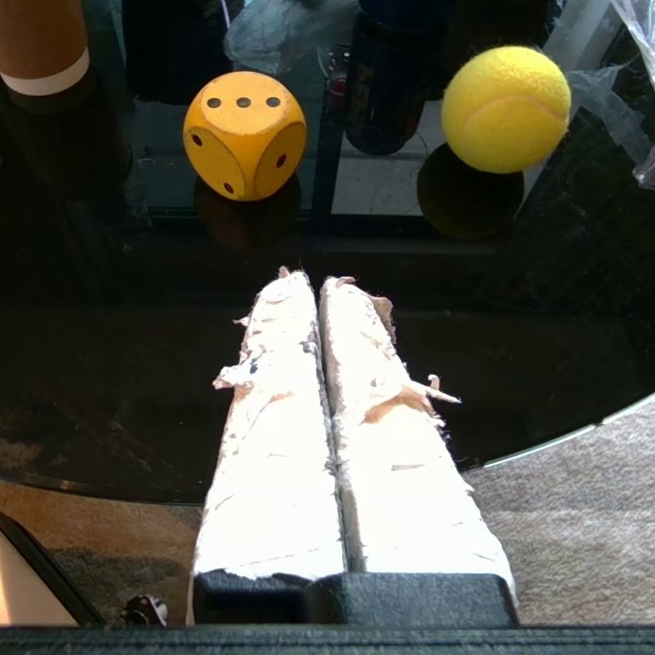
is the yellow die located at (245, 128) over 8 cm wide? No
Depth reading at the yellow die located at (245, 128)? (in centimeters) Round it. I'd estimate 29 cm.
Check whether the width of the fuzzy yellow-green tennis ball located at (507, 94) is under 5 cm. No
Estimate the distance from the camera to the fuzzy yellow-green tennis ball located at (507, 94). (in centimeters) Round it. Somewhere near 30 cm.
